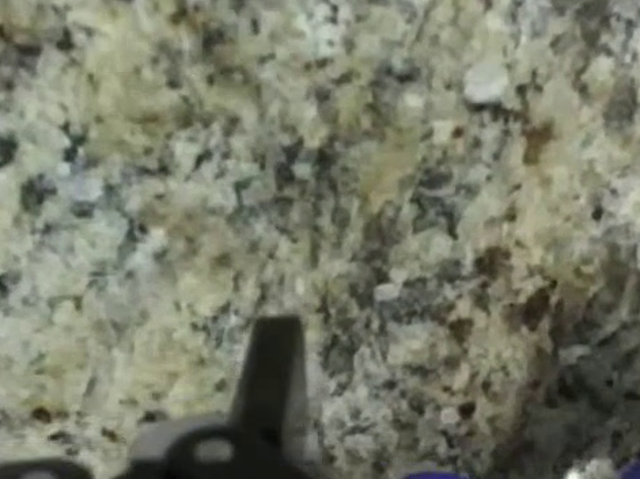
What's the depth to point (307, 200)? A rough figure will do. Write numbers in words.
Two hundred twelve millimetres.

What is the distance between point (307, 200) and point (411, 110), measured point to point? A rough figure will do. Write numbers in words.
Twenty-nine millimetres.

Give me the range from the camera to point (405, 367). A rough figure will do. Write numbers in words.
Two hundred twenty-four millimetres.

